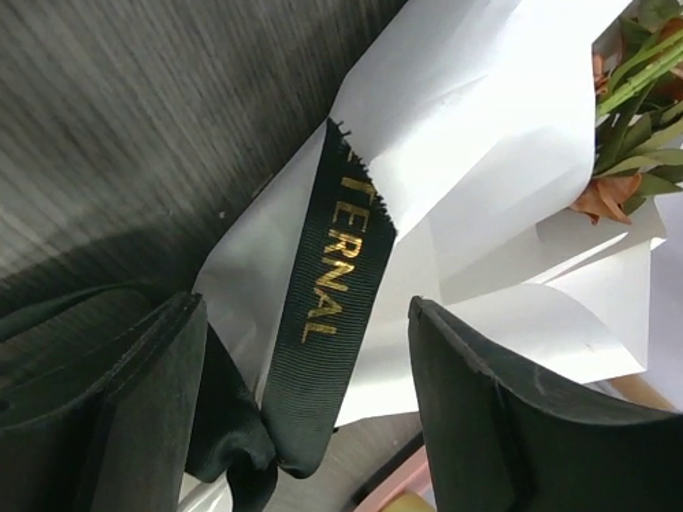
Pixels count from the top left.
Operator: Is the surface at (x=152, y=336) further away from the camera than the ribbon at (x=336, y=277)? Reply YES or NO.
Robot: NO.
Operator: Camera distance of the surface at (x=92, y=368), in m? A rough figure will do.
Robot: About 0.09 m.
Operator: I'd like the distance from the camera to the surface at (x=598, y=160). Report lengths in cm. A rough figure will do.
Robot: About 24 cm.
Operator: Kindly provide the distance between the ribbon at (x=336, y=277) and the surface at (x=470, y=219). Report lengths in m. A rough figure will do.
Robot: About 0.10 m.
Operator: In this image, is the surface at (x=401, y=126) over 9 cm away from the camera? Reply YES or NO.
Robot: YES.
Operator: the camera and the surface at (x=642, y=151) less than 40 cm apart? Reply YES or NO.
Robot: YES.
